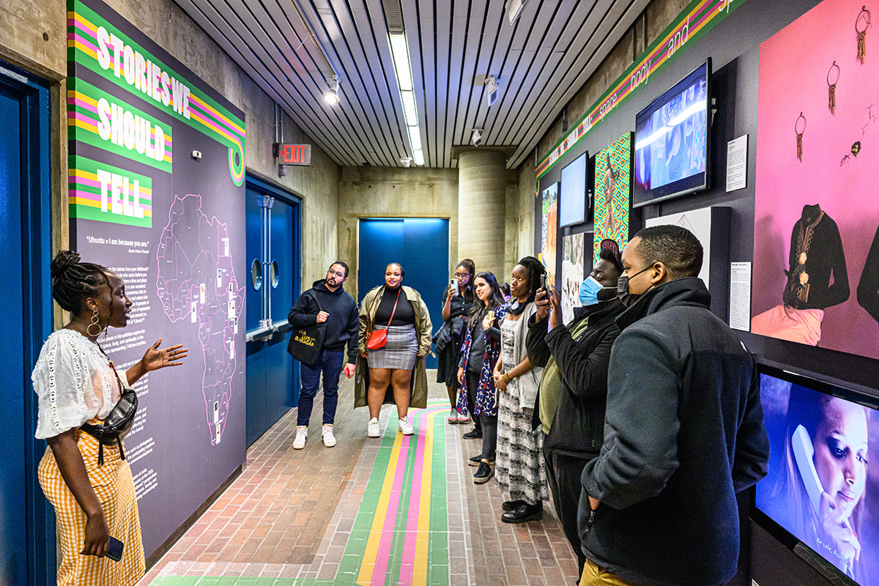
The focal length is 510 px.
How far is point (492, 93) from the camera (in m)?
4.82
